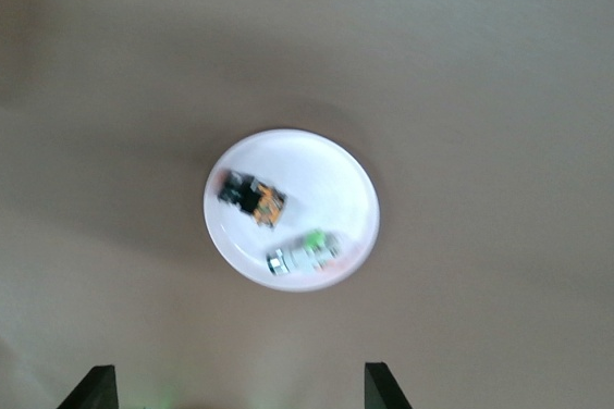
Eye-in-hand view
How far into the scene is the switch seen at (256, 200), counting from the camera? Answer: 43.6 centimetres
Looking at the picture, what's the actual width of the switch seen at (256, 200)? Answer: 3.9 centimetres
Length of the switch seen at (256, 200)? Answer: 6.8 centimetres
